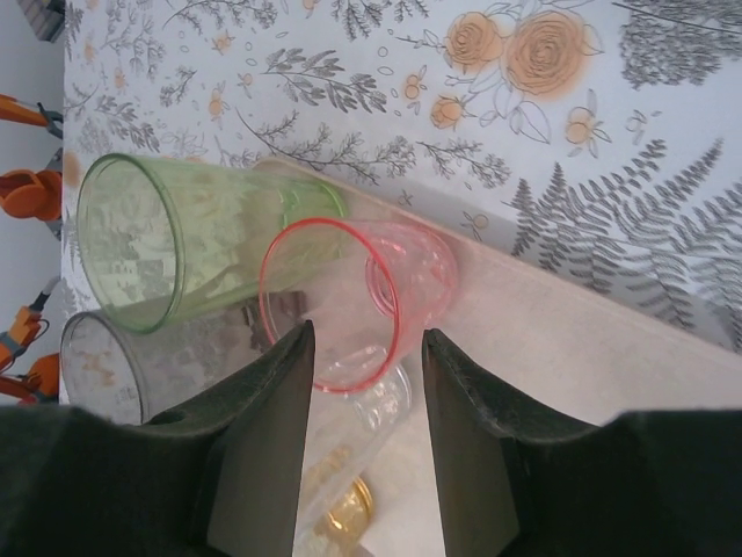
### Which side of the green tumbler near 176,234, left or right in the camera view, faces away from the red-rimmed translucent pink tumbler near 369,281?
left

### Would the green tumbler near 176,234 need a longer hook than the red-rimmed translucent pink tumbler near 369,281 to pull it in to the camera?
no

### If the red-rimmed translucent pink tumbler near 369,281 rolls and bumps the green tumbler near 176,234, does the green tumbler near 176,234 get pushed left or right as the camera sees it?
left

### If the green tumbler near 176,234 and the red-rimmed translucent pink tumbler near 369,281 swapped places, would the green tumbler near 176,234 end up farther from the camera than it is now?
yes

